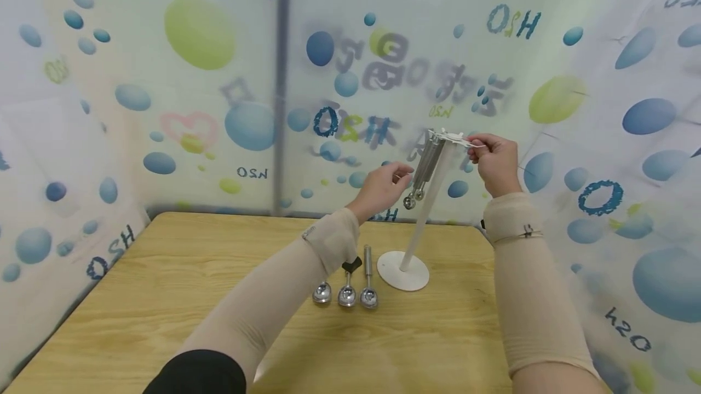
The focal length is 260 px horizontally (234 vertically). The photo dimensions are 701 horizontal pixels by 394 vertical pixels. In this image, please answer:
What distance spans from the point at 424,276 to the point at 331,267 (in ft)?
1.25

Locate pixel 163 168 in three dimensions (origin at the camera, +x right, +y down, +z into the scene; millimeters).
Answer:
(-487, -79, 660)

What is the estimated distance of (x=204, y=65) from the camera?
536 mm

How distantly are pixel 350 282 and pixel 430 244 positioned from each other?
1.033 ft

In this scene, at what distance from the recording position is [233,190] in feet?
2.37

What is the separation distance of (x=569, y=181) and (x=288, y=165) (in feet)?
2.26

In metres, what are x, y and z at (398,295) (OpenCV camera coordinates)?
(0.099, 0.256, 0.607)

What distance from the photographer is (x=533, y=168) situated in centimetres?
72.6

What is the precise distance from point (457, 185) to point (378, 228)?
0.30 m

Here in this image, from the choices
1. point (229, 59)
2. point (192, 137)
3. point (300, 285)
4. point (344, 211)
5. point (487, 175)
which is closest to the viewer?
point (300, 285)

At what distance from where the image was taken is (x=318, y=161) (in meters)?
0.72

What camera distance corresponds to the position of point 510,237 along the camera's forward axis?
1.259 feet

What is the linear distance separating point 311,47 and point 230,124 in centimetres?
26.6

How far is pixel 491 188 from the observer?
1.433 ft

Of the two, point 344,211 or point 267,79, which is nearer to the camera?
point 344,211

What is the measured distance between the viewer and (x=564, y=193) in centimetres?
61.4

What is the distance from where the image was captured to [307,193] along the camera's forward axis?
2.518 ft

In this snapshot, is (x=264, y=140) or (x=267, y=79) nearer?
(x=267, y=79)

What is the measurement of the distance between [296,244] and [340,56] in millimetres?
488

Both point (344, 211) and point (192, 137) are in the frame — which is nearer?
point (344, 211)

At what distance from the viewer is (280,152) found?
2.190 feet

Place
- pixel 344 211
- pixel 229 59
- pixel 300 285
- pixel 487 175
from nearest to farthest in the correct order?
pixel 300 285 → pixel 344 211 → pixel 487 175 → pixel 229 59

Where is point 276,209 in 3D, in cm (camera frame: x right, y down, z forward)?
(-23.3, 4.3, 76.6)
